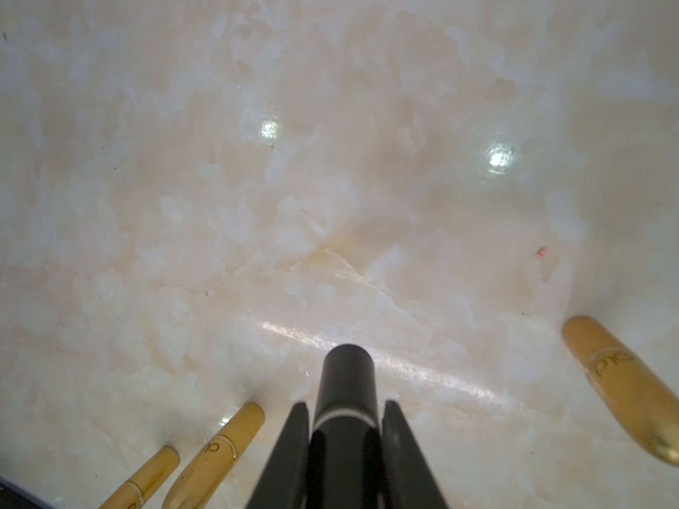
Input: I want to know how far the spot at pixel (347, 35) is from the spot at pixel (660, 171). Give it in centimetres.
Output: That's roughly 15.4cm.
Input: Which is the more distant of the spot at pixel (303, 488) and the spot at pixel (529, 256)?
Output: My answer is the spot at pixel (529, 256).
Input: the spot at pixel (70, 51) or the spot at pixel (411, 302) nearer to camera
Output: That would be the spot at pixel (411, 302).
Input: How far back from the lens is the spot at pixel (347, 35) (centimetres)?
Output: 16.9cm, roughly.
